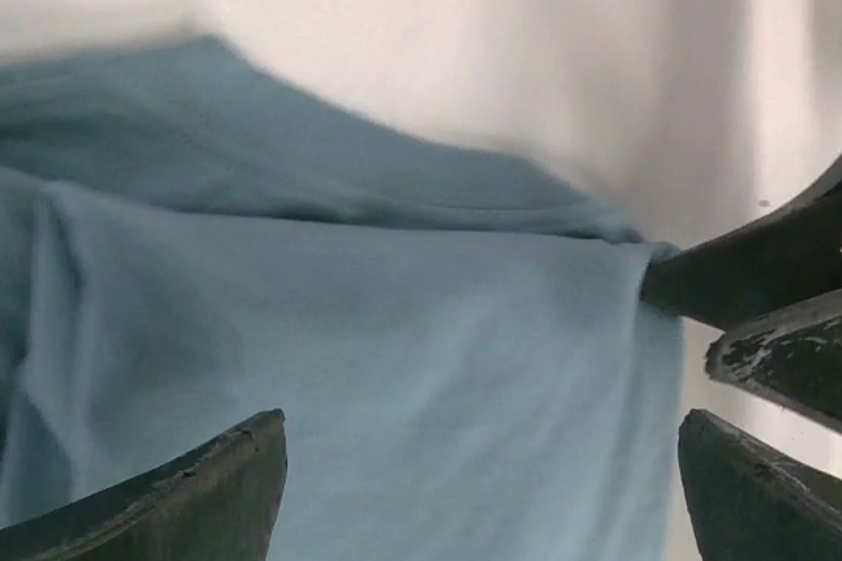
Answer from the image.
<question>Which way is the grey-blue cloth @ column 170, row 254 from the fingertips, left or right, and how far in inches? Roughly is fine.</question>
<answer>Left by 3 inches.</answer>
